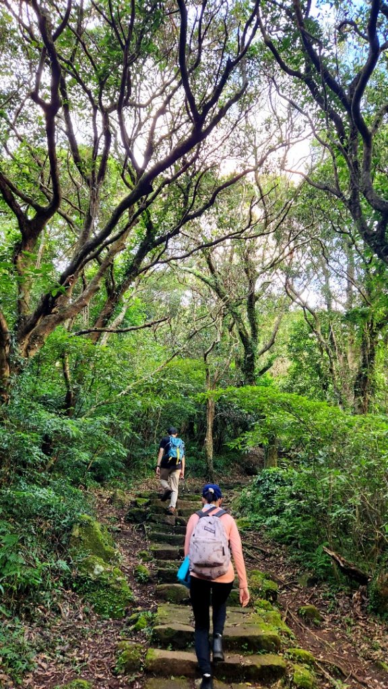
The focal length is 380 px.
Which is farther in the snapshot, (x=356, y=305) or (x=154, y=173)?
(x=356, y=305)

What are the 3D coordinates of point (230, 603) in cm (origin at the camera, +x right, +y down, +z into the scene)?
(50, 355, 523)

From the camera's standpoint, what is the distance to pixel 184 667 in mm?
3689

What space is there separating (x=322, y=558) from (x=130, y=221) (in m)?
6.63

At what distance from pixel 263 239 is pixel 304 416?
9134 mm

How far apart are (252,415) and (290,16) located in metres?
12.3

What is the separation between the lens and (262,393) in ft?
25.7

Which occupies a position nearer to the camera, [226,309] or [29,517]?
[29,517]

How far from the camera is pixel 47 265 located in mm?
4699

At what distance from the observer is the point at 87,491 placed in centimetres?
848

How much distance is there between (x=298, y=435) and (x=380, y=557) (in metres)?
2.15

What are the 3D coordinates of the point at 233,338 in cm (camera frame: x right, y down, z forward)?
(159, -26, 1538)

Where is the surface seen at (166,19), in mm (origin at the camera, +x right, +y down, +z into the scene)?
(-459, -5481, 6422)

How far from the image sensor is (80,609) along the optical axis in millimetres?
4668

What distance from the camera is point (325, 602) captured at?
18.7 ft

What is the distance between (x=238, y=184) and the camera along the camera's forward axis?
1269cm

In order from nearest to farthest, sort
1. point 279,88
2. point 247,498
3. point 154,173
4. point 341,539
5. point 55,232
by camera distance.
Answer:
point 154,173, point 341,539, point 279,88, point 247,498, point 55,232

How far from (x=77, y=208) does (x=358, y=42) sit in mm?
6191

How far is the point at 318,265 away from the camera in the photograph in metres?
15.7

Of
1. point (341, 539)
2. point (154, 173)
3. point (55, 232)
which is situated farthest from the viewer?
point (55, 232)

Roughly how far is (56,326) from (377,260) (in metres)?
5.49

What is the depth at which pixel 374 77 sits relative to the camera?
759 cm

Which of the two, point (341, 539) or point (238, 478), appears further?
point (238, 478)
